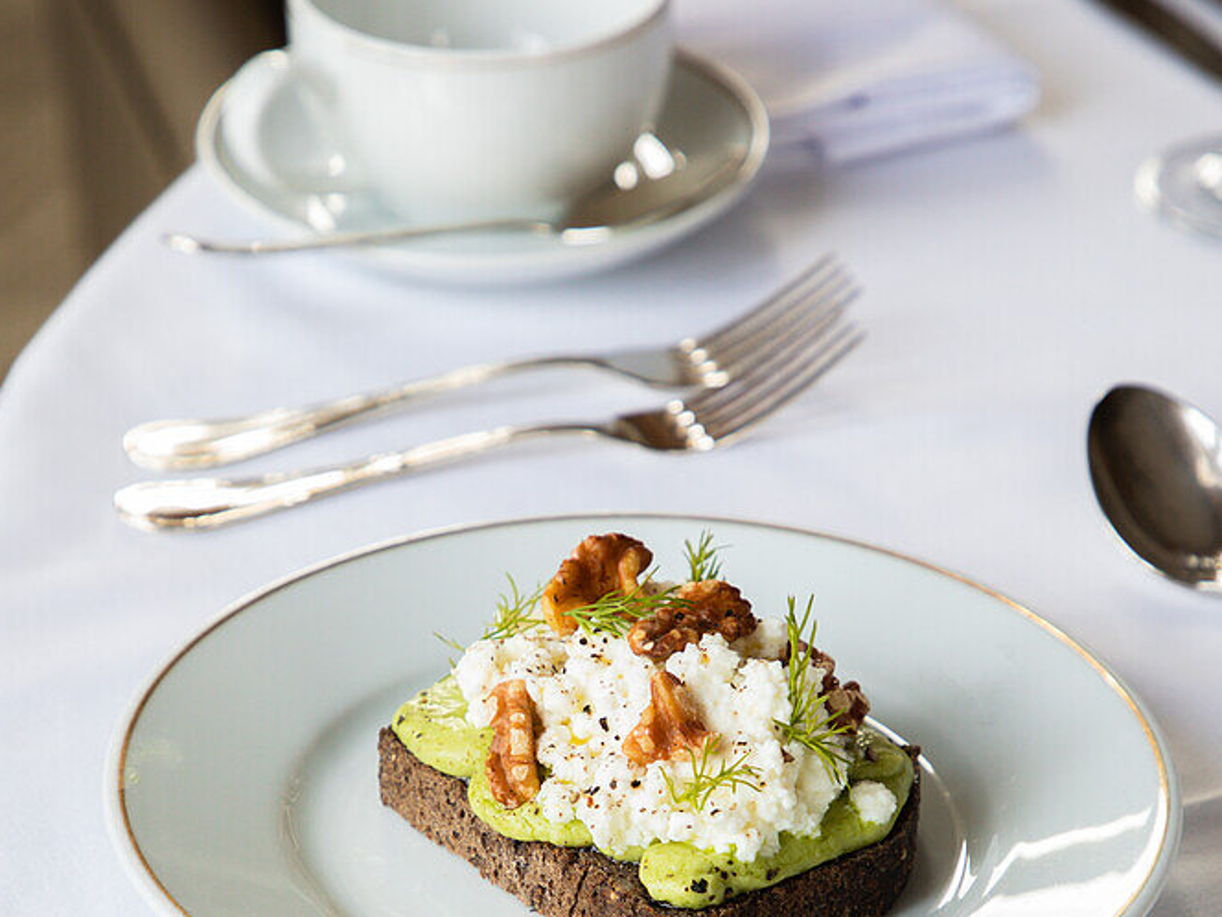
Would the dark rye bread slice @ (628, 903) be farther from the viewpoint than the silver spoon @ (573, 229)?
No.
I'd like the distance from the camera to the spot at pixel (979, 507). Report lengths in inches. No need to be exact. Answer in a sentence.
From where the picture was taken, the spot at pixel (979, 507) is about 27 inches away.
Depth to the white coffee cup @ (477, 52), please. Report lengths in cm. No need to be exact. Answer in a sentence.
The white coffee cup @ (477, 52) lies at roughly 81 centimetres from the camera.
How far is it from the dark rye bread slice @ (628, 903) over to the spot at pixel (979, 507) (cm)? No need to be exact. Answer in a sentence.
The straight-line distance between the dark rye bread slice @ (628, 903) and the spot at pixel (979, 507) is 19 centimetres.
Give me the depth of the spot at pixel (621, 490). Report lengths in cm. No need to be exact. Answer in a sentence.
Looking through the camera, the spot at pixel (621, 490) is about 69 centimetres away.
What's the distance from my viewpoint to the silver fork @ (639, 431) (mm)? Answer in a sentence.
The depth of the silver fork @ (639, 431) is 708 millimetres.
